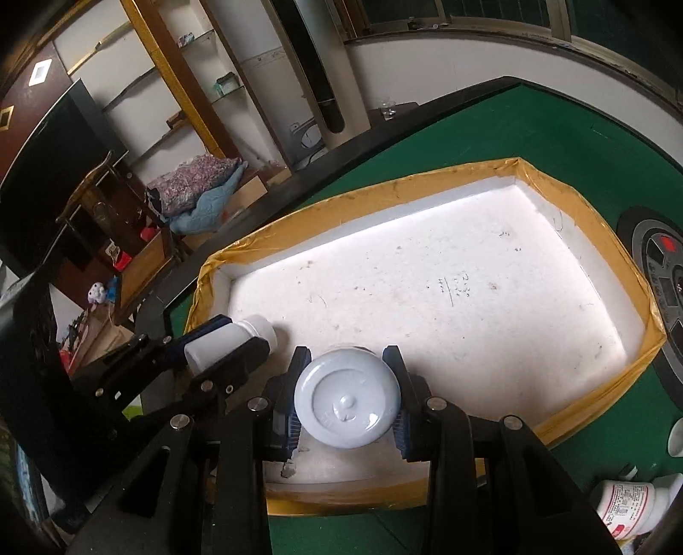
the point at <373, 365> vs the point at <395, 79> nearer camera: the point at <373, 365>
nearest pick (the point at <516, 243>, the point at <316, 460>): the point at <316, 460>
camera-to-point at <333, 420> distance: 9 centimeters
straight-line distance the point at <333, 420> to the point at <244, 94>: 187 centimeters
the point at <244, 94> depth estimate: 126 centimeters
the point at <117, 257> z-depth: 112 centimeters
